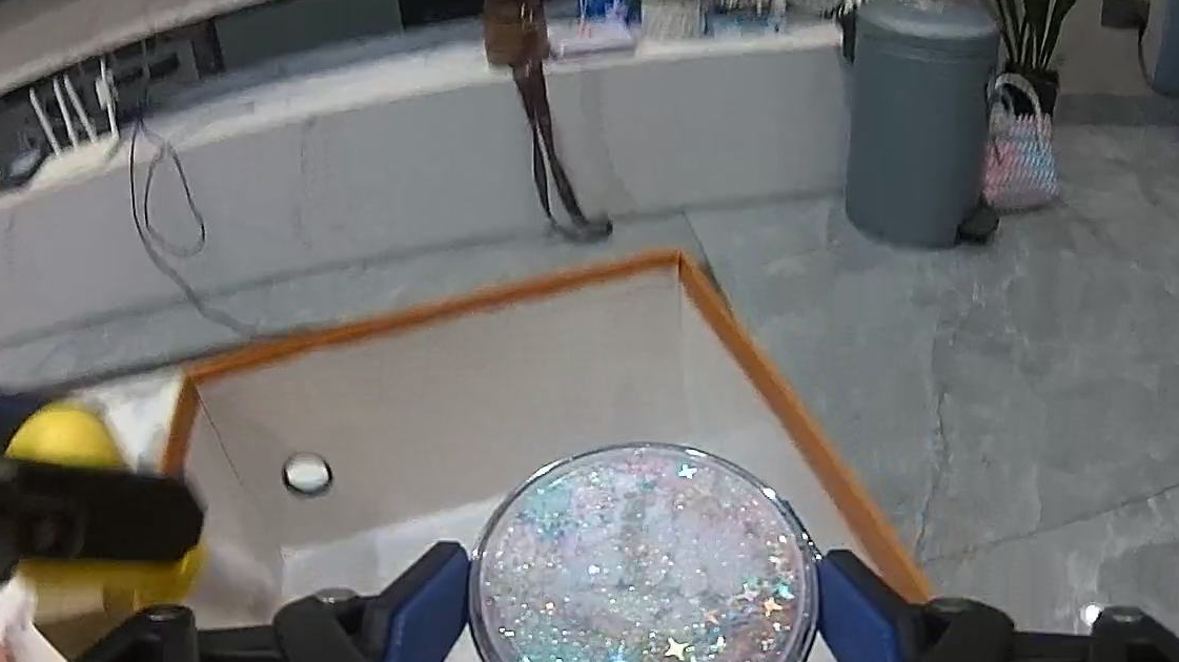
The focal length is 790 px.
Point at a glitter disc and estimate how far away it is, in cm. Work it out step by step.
Position in the image: (644, 602)
Edges: (469, 602), (818, 602)
Apparent span = 818 - 469 = 349 px
True span: about 5.9 cm
Depth = focal length * true span / apparent span = 790 * 5.9 / 349 = 13.4 cm
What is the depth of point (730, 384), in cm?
29.4
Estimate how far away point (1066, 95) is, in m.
1.693
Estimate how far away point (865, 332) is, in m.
1.120
